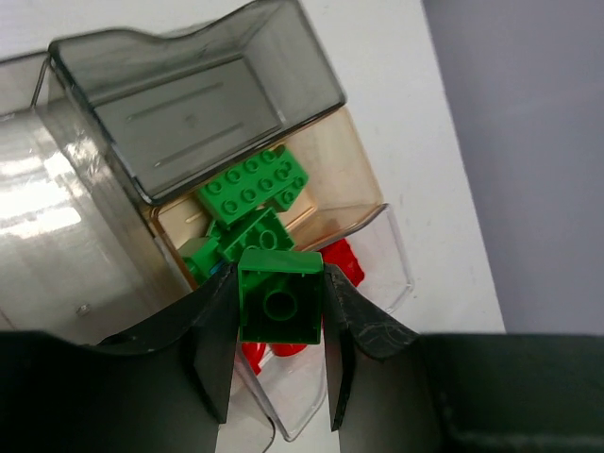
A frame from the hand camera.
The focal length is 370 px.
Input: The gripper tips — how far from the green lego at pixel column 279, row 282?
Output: Something like 12 millimeters.
